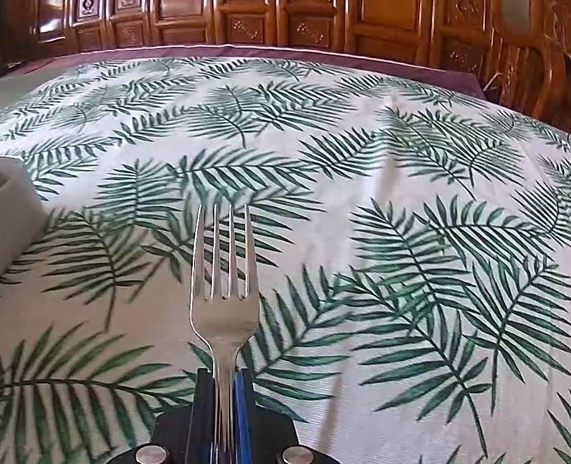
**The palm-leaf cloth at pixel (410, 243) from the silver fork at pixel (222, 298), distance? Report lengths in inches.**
5.8

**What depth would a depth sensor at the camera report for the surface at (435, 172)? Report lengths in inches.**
12.6

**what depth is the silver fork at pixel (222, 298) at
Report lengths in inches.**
5.8

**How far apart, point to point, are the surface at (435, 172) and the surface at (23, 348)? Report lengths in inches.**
13.4

